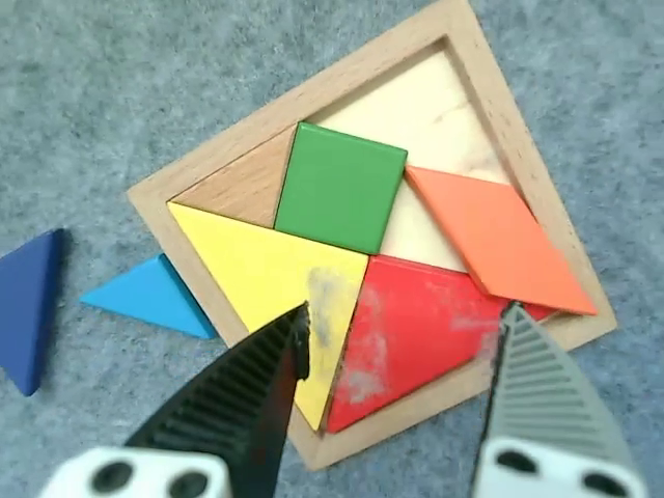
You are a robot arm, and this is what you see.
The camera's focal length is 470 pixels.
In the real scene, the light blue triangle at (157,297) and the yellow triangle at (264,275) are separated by thirty-eight millimetres, point to point.
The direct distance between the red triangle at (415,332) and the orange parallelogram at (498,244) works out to forty millimetres.
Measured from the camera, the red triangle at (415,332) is one hundred fifty-eight millimetres away.
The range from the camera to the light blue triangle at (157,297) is one hundred sixty-one millimetres.
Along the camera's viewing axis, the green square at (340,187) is one hundred forty-eight millimetres out.
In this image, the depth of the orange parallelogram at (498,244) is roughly one hundred fifty-one millimetres.
